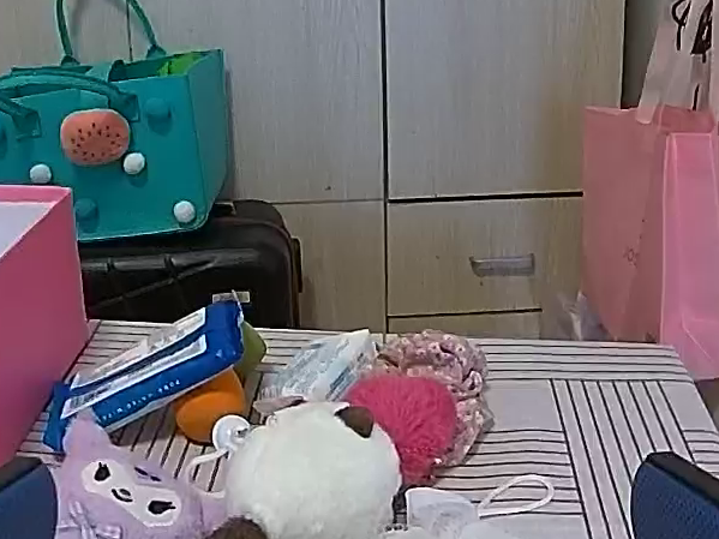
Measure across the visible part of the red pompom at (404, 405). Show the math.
Real size ≈ 5.2 cm
Edge pixels: (383, 374), (441, 458)
Apparent size = √((441 - 383)² + (458 - 374)²) = 102 px
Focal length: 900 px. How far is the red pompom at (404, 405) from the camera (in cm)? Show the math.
Depth = focal length × real size / apparent size = 900 × 5.2 / 102 = 45.9 cm
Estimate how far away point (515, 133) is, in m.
1.284
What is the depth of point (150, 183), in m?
1.086
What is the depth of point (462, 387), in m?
0.504
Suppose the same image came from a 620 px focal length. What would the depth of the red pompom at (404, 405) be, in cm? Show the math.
Depth = focal length × real size / apparent size = 620 × 5.2 / 102 = 31.6 cm
